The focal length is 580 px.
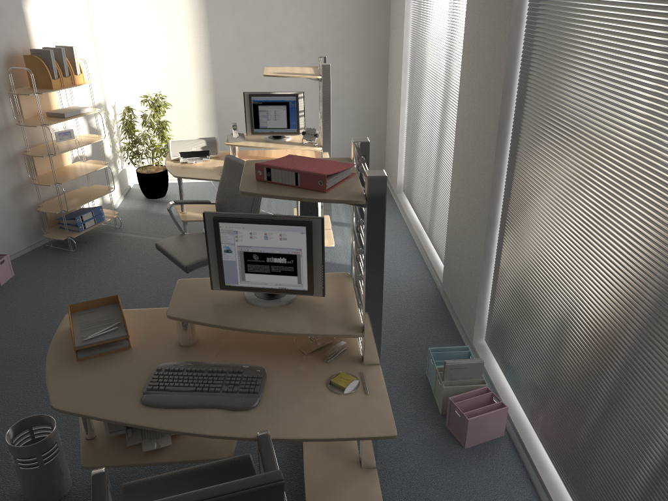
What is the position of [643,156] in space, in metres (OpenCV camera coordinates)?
(1.05, -0.32, 1.97)

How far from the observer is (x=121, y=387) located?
2.32 metres

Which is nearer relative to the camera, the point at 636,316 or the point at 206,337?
the point at 636,316

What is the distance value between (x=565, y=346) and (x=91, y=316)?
216 centimetres

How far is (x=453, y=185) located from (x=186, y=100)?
12.0 feet

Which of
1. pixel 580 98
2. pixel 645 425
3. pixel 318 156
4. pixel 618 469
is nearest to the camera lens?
pixel 645 425

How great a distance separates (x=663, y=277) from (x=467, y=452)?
149 centimetres

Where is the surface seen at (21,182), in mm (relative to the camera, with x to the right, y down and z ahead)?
(-2694, -583, 4993)

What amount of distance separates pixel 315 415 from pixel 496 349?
67.1 inches

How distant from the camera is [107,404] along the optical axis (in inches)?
87.7

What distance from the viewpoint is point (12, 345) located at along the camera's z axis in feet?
12.6

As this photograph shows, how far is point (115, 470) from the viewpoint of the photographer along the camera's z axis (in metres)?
2.88

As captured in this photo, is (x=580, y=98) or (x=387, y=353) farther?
(x=387, y=353)

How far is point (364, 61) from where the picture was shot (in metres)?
6.42

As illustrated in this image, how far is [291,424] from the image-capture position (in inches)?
83.6

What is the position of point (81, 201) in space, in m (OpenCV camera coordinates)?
(-2.26, -0.44, 5.19)

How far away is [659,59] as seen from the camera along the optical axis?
73.8 inches

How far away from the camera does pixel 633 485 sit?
6.92 feet

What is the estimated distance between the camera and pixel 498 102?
10.3ft

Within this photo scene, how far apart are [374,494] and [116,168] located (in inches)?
190

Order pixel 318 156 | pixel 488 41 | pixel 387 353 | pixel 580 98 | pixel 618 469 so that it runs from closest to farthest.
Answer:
pixel 618 469 → pixel 580 98 → pixel 488 41 → pixel 387 353 → pixel 318 156

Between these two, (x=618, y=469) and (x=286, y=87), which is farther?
(x=286, y=87)

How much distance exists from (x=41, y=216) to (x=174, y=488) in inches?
155
